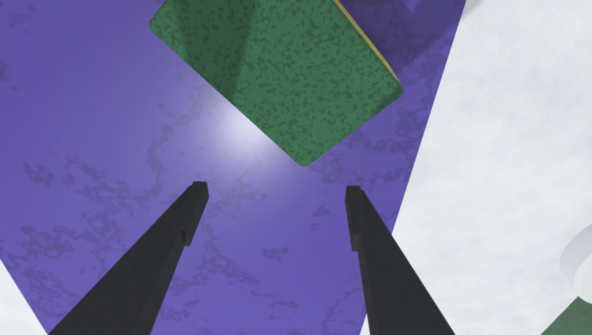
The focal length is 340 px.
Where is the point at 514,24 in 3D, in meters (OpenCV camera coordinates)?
(0.108, -0.071, 0.170)

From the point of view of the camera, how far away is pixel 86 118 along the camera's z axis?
208mm

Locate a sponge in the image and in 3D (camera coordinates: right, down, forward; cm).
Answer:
(283,66), at (-0.5, -4.3, 14.7)

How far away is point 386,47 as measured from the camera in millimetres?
178

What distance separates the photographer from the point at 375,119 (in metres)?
0.201

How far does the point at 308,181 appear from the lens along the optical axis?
0.228 metres

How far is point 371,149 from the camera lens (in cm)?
21.2

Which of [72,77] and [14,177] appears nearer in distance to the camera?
[72,77]

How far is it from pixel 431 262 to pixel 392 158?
107 mm

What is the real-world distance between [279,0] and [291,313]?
0.269 m

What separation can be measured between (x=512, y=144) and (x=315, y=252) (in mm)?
152

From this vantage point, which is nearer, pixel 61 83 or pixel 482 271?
pixel 61 83

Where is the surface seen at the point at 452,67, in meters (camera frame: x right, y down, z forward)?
(0.083, -0.053, 0.183)

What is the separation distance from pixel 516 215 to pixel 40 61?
0.312m

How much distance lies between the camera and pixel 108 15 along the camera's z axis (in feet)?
0.571

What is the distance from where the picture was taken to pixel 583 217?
23.7cm

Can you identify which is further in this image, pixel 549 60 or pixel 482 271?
pixel 482 271

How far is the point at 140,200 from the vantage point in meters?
0.243
